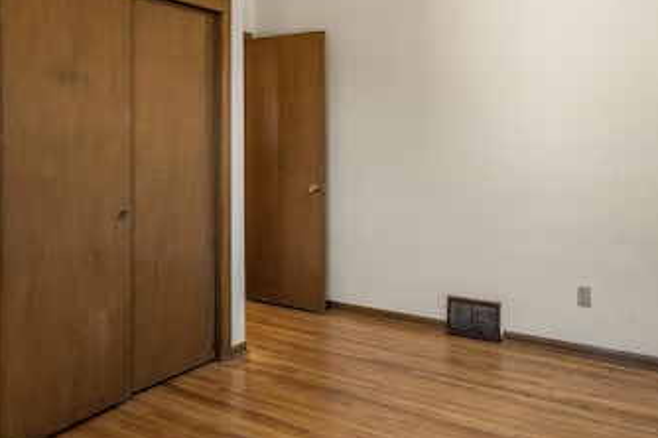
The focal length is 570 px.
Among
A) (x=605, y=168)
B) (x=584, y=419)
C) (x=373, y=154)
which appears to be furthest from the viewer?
(x=373, y=154)

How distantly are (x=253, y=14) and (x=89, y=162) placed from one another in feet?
8.04

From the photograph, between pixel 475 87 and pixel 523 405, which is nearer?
pixel 523 405

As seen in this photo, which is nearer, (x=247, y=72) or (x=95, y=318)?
(x=95, y=318)

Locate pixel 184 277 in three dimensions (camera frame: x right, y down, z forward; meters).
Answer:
(-0.81, 0.31, 3.36)

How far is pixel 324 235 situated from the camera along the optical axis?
14.5ft

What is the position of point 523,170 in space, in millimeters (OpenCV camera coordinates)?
(1269, -323, 3590)

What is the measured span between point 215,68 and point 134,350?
1.62 metres

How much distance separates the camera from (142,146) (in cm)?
304

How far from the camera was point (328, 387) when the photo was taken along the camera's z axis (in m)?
3.18

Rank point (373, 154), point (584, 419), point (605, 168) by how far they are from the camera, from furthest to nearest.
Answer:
1. point (373, 154)
2. point (605, 168)
3. point (584, 419)

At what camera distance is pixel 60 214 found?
270 cm

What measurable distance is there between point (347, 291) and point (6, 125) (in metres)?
2.72

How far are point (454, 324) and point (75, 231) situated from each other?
2.43 m

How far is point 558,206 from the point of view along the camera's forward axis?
137 inches

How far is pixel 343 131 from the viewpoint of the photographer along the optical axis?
437cm

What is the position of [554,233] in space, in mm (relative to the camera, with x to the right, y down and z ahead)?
(1434, 83, 3526)

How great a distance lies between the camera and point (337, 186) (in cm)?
446

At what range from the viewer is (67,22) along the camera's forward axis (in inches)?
102

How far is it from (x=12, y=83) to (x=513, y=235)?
2.91 meters

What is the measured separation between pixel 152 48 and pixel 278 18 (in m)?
1.80

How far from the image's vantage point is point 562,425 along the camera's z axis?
2702 mm
